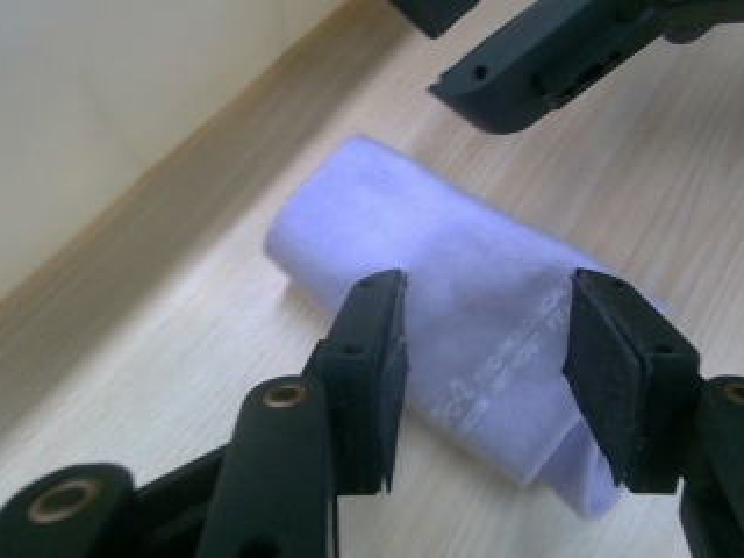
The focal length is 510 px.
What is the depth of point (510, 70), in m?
0.095
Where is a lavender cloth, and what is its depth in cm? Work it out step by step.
Location: (375, 217)
Opposite edges: (412, 406), (537, 230)
Span in pixels = √((537 − 412)² + (406 − 230)²) = 216 px
Real span ≈ 4.4 cm
Distance from the camera = focal length × real span ÷ span in pixels = 510 × 4.4 ÷ 216 = 10.4 cm
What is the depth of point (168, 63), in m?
0.115
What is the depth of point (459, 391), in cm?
9.9
